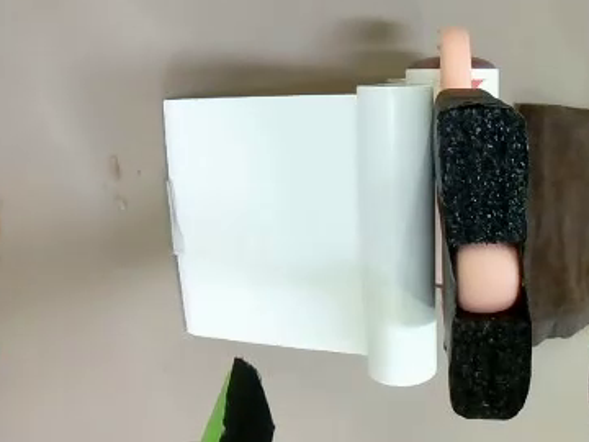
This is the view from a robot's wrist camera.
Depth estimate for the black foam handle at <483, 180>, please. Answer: 12.9 centimetres
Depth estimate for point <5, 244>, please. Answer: 21.9 centimetres
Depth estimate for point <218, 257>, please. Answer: 24.7 centimetres
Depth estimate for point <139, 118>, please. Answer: 23.7 centimetres
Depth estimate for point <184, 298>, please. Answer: 26.2 centimetres
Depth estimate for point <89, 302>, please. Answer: 24.0 centimetres
